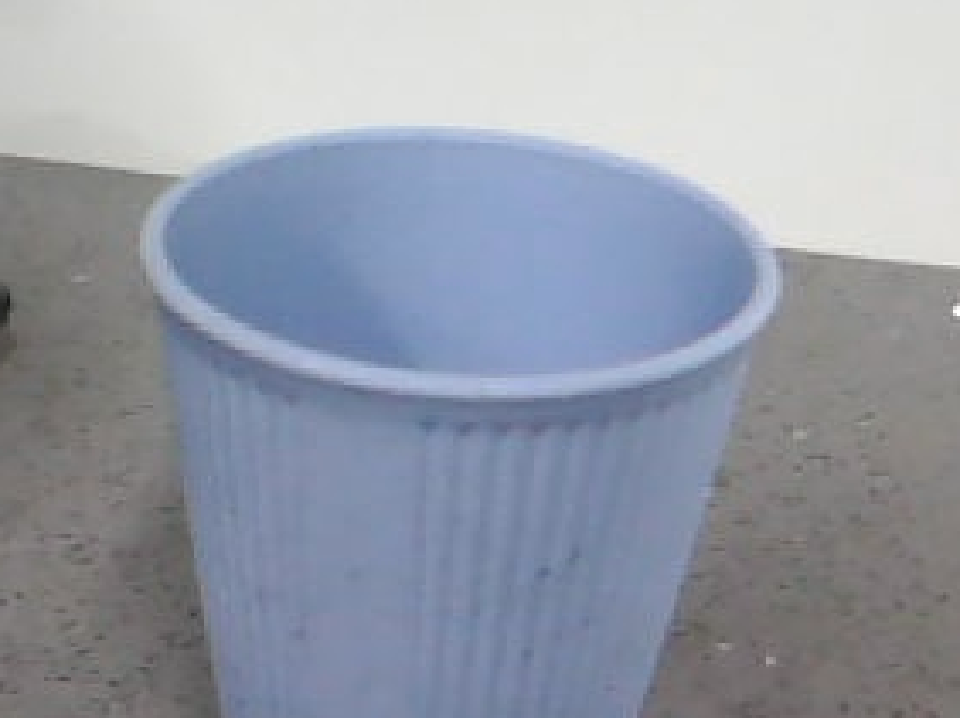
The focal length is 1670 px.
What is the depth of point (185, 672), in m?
0.312
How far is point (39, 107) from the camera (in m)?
0.508
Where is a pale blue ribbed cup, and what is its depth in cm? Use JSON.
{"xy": [382, 294], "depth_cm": 25.1}
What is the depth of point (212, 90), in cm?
49.8
